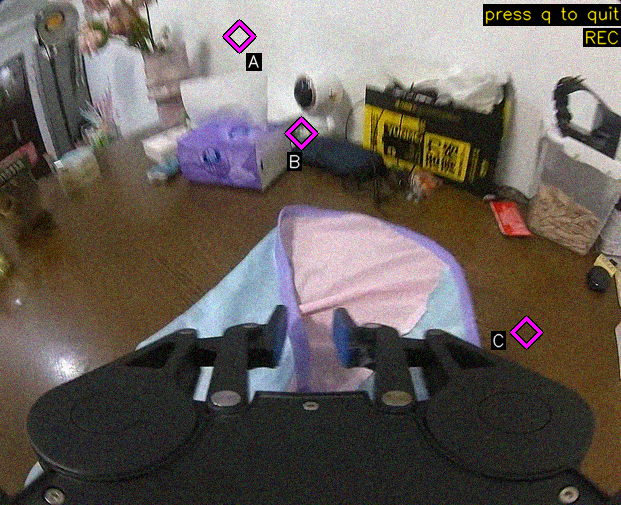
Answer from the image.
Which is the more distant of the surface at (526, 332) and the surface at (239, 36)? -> surface at (239, 36)
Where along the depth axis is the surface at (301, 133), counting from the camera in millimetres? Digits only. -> 493
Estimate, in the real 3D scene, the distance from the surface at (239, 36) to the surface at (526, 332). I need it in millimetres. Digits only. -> 754
